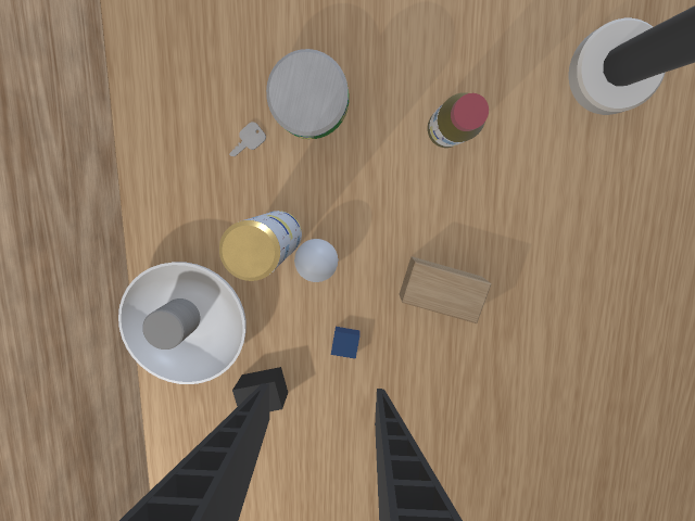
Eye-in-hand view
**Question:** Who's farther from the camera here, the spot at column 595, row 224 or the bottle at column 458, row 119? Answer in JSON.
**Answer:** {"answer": "spot at column 595, row 224"}

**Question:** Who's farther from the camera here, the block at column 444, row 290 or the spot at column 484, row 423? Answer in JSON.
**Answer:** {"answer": "spot at column 484, row 423"}

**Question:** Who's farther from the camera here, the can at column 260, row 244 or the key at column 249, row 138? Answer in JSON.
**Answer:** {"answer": "key"}

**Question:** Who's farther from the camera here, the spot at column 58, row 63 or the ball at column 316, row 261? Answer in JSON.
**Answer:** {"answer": "spot at column 58, row 63"}

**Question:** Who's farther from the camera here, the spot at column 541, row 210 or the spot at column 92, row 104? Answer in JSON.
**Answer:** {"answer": "spot at column 92, row 104"}

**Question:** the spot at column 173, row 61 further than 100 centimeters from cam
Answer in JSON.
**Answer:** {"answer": false}

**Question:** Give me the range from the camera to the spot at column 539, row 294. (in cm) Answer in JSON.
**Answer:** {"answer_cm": 47.1}

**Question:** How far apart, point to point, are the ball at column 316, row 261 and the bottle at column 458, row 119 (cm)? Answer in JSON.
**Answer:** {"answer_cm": 19.5}

